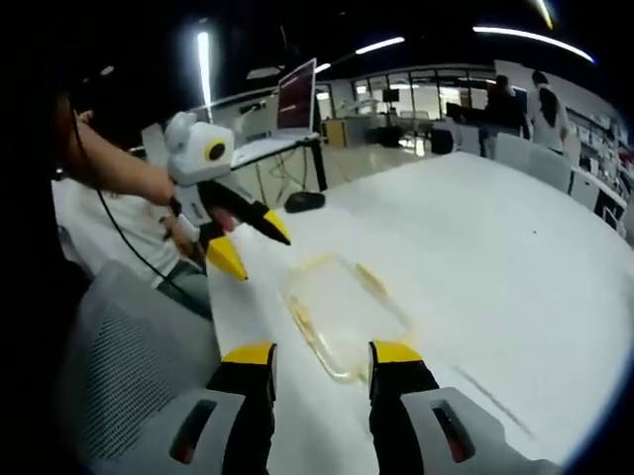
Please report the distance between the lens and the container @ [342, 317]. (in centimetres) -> 23.8 cm, roughly.
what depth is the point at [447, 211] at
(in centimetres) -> I'd estimate 39.2 cm.
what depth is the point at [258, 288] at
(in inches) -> 11.8 in.
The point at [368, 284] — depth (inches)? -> 10.8 in.
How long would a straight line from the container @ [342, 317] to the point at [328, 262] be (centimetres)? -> Roughly 10.4 cm in a straight line.
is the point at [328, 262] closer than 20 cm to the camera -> Nope.
